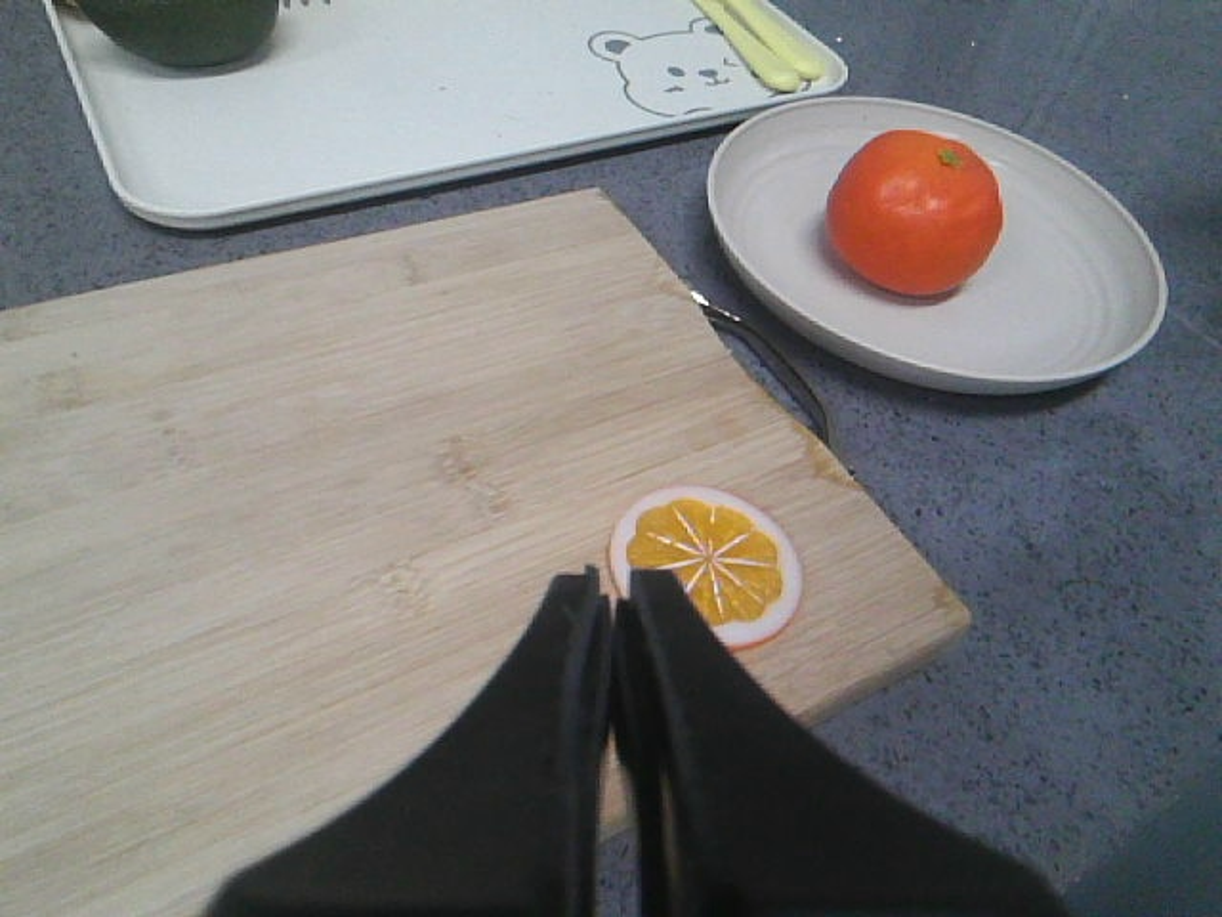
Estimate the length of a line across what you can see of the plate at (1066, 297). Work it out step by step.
True span ≈ 19.1 cm
Edge pixels: (709, 173), (1159, 323)
Apparent span = sqrt((1159 - 709)^2 + (323 - 173)^2) = 474 px
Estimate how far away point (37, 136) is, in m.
0.410
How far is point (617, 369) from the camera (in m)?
0.337
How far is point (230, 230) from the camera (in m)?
0.387
